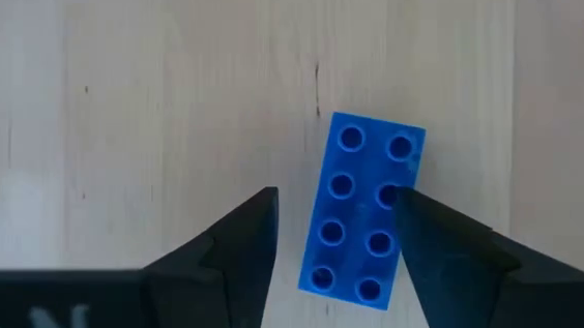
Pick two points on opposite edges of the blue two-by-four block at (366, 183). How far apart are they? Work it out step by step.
Actual size ≈ 6.0 cm
Opposite edges: (343, 300), (379, 120)
Size in pixels = sqrt((379 - 343)^2 + (300 - 120)^2) = 184 px
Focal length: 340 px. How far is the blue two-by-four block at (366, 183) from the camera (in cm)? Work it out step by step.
Distance = focal length * actual size / size in pixels = 340 * 6.0 / 184 = 11.1 cm
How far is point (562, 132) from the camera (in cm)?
12.3
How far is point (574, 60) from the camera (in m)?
0.122
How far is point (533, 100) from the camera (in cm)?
12.4
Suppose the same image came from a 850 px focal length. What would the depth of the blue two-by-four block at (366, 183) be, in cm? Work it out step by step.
Distance = focal length * actual size / size in pixels = 850 * 6.0 / 184 = 27.7 cm
